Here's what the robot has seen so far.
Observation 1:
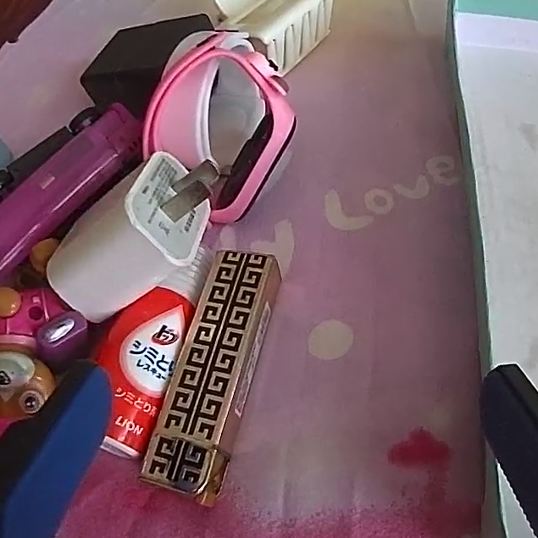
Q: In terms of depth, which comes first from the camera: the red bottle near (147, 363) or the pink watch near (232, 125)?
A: the red bottle
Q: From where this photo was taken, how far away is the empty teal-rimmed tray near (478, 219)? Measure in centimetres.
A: 15.0 cm
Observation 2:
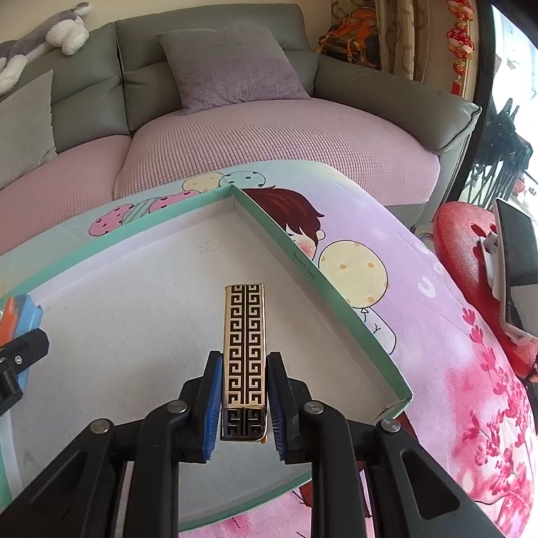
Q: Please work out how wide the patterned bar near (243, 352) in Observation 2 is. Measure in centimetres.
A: 1.9 cm
